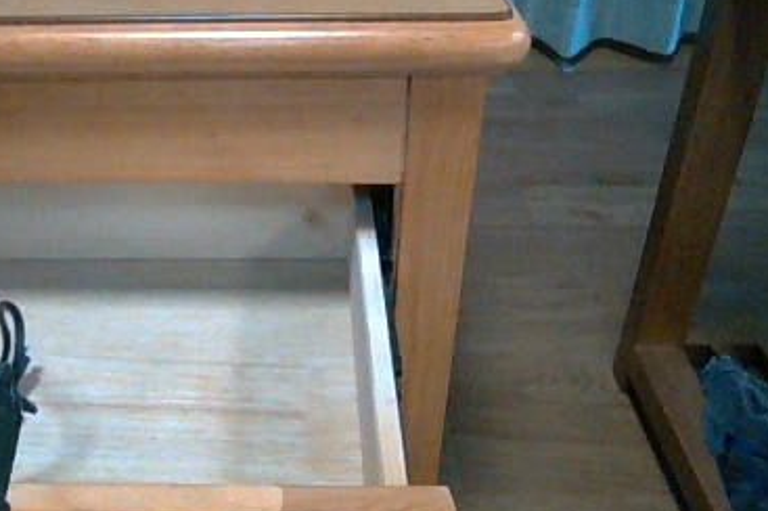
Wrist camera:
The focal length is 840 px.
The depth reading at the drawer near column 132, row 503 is 26.0 centimeters.
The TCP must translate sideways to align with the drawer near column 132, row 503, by 5.4 centimeters to the left.
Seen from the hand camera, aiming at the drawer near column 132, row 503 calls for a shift down.
